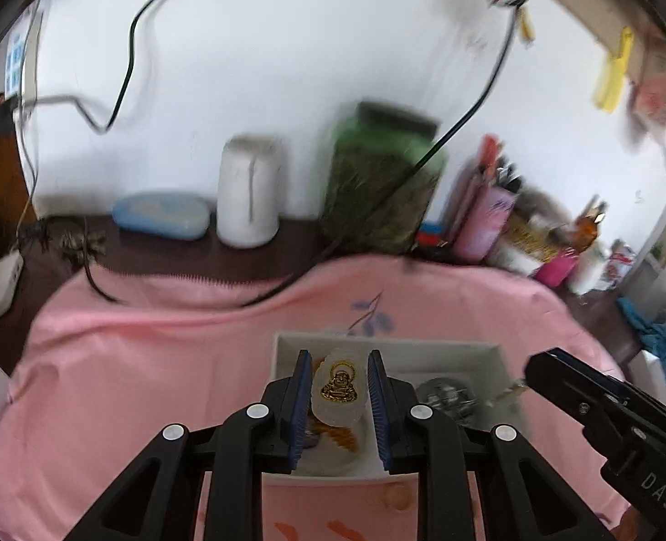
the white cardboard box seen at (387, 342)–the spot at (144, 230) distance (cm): 32.3
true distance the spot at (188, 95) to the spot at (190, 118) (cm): 3.0
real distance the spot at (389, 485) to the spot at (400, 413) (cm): 12.6
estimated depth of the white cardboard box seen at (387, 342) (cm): 19.0
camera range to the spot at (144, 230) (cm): 30.2
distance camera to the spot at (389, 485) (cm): 14.8
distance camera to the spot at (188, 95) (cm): 24.6
